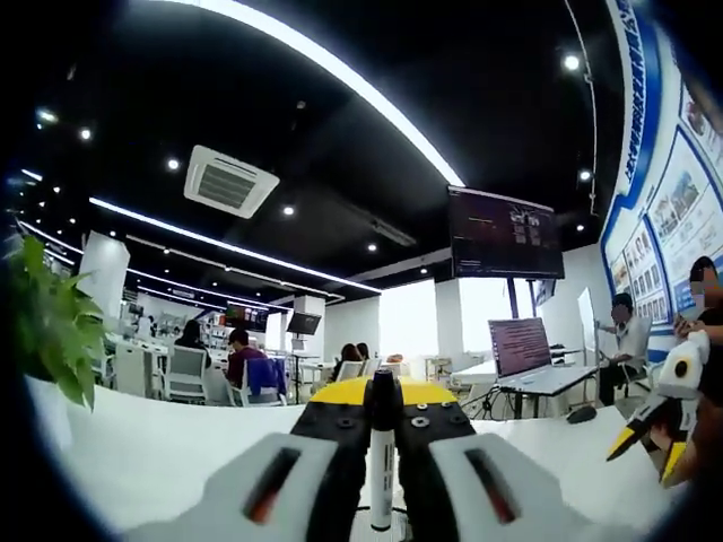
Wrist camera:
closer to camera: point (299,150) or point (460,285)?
point (299,150)
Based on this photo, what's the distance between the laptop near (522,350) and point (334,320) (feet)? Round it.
17 ft
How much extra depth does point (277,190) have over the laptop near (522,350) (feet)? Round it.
6 ft
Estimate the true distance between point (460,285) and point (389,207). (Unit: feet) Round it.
8 ft
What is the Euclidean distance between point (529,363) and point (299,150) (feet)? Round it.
8 ft
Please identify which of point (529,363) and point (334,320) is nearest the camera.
point (529,363)
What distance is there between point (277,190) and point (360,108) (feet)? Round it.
5 ft
